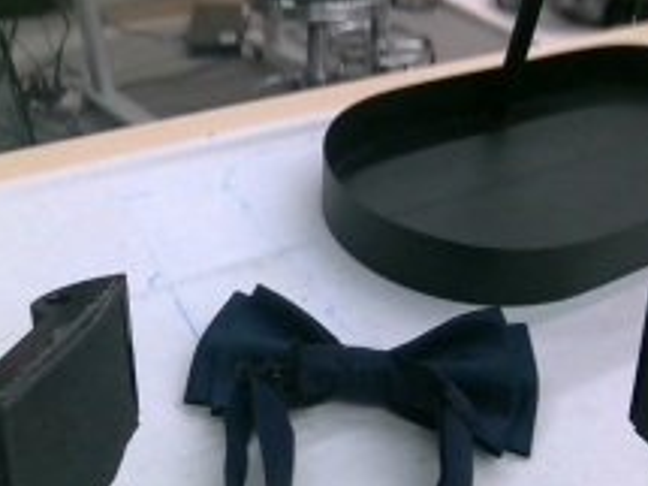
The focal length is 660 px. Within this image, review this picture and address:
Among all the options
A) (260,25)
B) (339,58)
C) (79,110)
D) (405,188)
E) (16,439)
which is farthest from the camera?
(260,25)

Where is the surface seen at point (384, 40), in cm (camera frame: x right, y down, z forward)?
(17.8, -59.6, 197.6)

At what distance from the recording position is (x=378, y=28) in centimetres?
173.3

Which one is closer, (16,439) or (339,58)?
(16,439)

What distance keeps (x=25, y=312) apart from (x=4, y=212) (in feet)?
0.262

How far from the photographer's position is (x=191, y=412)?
225mm

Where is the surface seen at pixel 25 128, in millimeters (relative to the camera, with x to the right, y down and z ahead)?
(-704, -269, 1552)

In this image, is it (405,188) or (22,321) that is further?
(405,188)

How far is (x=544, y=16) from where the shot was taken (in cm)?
248.9

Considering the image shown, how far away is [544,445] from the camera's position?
0.216m

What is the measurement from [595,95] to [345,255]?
0.243 metres

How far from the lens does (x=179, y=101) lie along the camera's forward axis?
6.393 ft

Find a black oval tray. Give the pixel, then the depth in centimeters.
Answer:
(583, 173), 35.9 centimeters

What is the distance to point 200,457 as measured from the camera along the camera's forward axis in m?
0.210

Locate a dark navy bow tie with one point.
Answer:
[366, 381]

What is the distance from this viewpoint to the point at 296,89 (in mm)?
1911

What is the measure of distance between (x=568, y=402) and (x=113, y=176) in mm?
251

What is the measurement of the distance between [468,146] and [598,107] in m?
0.110

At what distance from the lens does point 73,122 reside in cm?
177.7
